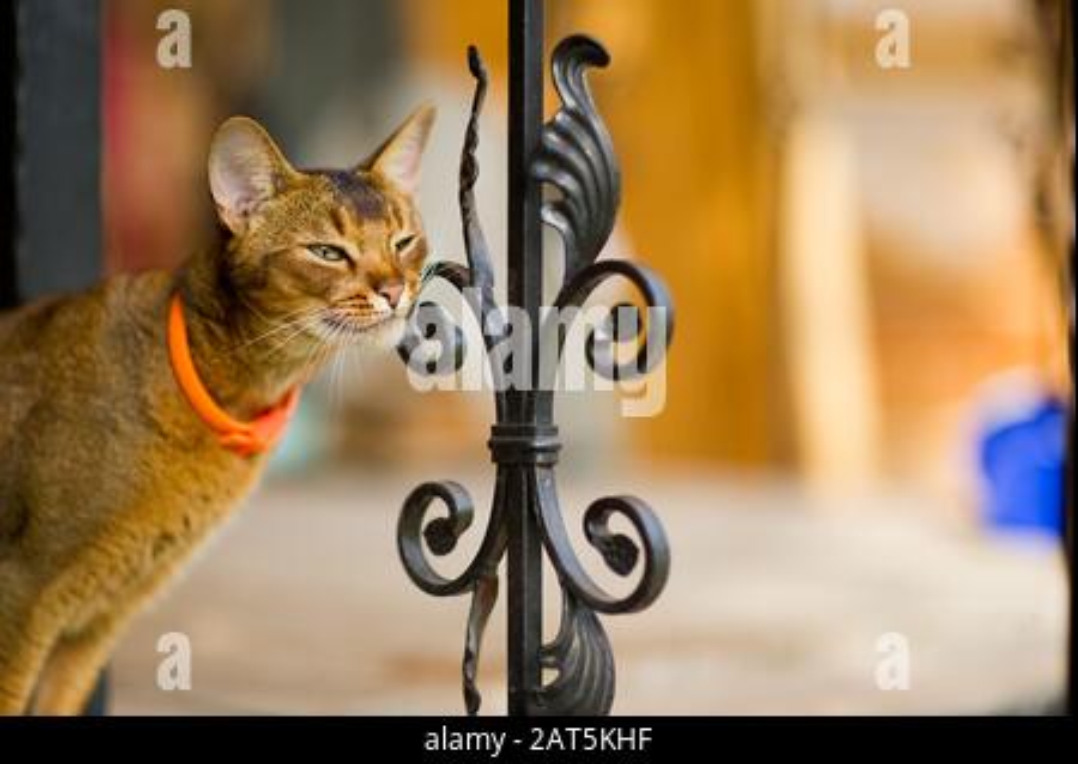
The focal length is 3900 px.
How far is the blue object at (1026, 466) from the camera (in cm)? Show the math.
Endpoints: (1052, 395), (1049, 535)
Actual span: about 21.2 cm
Span in the image = sqrt((1052 - 1049)^2 + (535 - 395)^2) = 140 px
Distance from the camera = focal length * actual span / span in the image = 3900 * 21.2 / 140 = 590.6 cm
